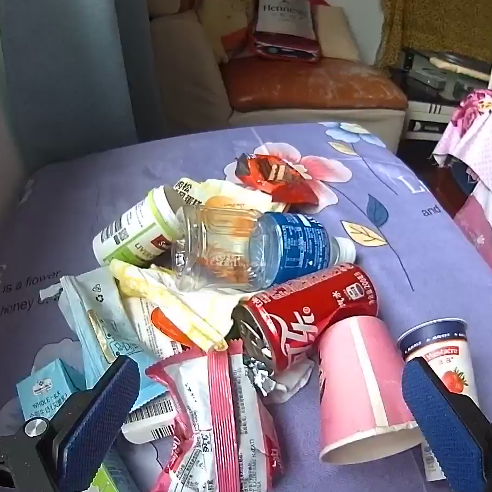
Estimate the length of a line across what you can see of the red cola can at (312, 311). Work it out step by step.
Physical size ~ 10.0 cm
Edges: (244, 344), (371, 283)
Apparent size = sqrt((371 - 244)**2 + (344 - 283)**2) = 141 px
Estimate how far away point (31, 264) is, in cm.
31.2
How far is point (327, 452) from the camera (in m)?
0.166
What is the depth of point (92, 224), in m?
0.353
